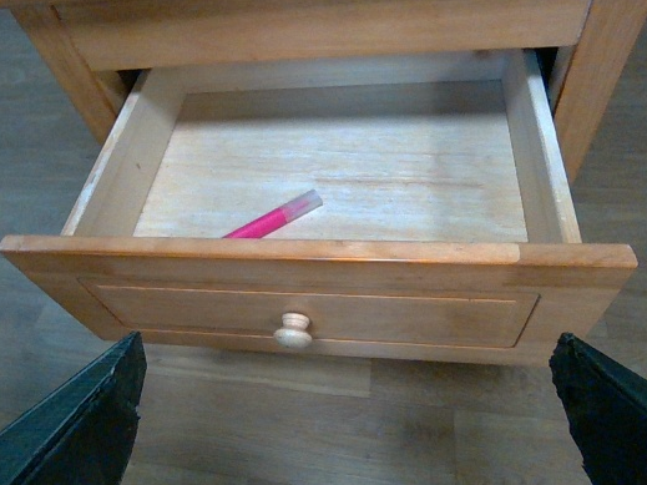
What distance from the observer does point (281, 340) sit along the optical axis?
33.4cm

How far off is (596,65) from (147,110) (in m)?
0.374

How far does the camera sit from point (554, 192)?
33.2 cm

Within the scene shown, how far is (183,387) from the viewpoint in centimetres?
68.0

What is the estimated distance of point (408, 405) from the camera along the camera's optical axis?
633mm

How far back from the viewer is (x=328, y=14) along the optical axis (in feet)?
1.149

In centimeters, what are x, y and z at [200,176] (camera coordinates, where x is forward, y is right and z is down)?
(48.0, -12.1, -6.5)

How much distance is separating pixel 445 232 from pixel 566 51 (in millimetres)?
156

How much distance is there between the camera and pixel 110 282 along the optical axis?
1.097 ft

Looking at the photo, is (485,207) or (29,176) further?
(29,176)

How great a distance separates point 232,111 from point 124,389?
477 mm

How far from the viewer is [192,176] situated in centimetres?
48.0

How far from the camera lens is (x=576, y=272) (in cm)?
26.7

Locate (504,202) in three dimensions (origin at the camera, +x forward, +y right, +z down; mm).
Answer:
(420, 150, -33)

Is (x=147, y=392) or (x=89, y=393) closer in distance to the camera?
(x=89, y=393)

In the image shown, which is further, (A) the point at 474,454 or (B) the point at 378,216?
(A) the point at 474,454

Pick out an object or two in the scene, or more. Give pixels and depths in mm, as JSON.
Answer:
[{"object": "pink marker", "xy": [271, 220], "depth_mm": 425}, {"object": "drawer", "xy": [323, 256], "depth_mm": 282}]

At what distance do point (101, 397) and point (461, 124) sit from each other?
453 millimetres
